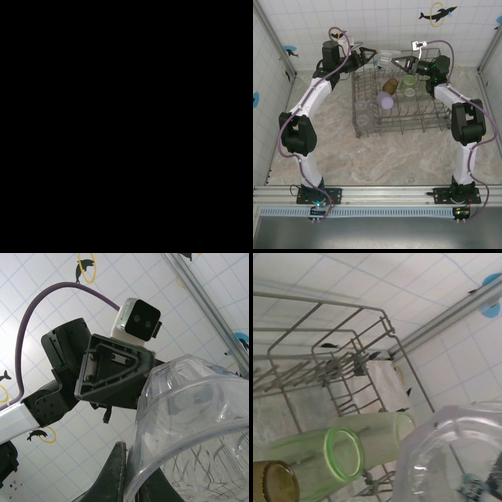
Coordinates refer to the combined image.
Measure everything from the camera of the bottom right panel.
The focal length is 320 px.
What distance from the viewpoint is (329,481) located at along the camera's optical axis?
13.28 inches

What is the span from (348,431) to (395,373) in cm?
46.2

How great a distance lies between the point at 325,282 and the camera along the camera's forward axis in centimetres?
46.6

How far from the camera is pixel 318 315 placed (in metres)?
0.547

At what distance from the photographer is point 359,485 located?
0.533 metres

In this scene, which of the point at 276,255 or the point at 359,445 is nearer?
the point at 359,445

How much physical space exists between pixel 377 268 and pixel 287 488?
1.119 ft

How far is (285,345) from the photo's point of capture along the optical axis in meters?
0.570

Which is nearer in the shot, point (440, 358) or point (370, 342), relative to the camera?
point (370, 342)

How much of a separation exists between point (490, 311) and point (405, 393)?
0.284 m

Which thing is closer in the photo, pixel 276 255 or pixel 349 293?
pixel 276 255

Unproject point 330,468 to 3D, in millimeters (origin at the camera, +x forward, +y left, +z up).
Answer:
(330, 47, -92)

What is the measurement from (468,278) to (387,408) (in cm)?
32.6

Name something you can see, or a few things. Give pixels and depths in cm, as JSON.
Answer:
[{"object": "green cup", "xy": [343, 453], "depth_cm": 35.5}, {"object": "amber cup", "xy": [270, 489], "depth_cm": 27.4}]

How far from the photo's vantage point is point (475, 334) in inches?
29.81

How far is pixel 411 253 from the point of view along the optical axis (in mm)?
483

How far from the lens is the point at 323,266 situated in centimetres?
43.0

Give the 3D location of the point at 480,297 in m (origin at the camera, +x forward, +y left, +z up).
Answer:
(0.718, -0.239, 0.186)
